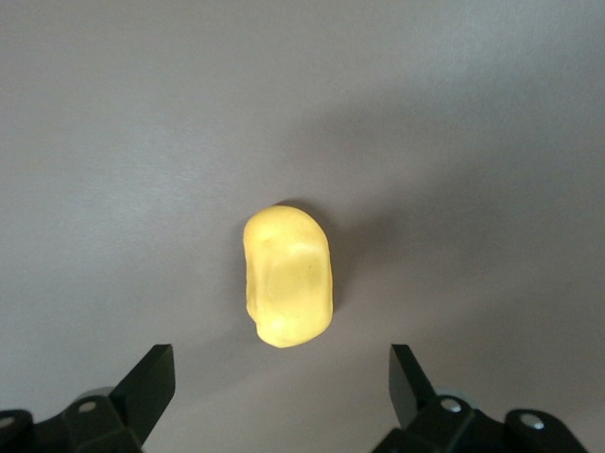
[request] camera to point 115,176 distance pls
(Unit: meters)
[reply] 0.257 meters
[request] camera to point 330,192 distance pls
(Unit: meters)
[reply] 0.257 meters
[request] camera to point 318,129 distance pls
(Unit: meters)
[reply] 0.249 meters
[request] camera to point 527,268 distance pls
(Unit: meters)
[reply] 0.265 meters
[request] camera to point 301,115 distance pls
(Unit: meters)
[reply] 0.248 meters
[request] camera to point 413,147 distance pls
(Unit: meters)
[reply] 0.250 meters
